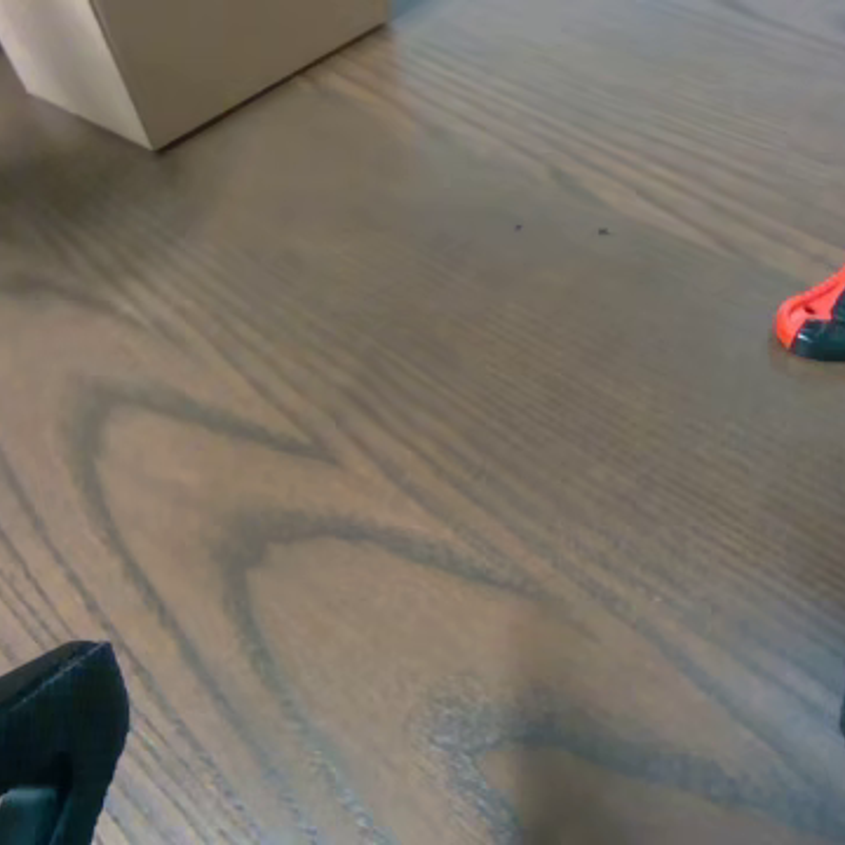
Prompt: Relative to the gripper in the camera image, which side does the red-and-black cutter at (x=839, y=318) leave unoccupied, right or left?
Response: left

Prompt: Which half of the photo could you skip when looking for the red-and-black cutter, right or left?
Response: left

